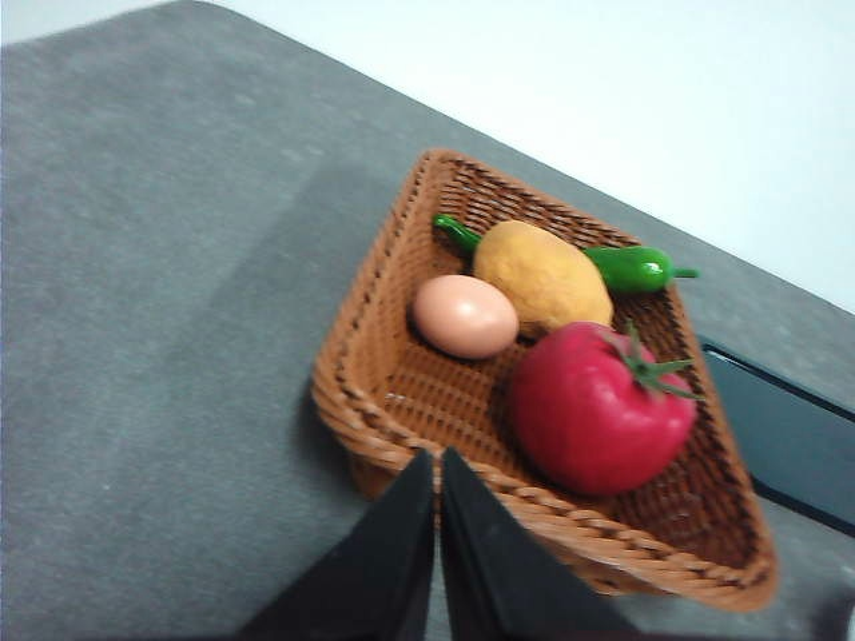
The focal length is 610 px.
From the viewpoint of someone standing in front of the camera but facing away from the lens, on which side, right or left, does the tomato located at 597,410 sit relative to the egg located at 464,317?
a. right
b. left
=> a. right
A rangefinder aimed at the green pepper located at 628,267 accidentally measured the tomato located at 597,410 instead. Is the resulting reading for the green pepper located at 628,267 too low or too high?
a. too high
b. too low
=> b. too low
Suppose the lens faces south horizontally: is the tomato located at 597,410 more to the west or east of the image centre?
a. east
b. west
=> b. west
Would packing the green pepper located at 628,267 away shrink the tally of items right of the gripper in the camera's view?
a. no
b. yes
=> b. yes
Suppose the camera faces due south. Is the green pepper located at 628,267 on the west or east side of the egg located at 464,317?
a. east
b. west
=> b. west
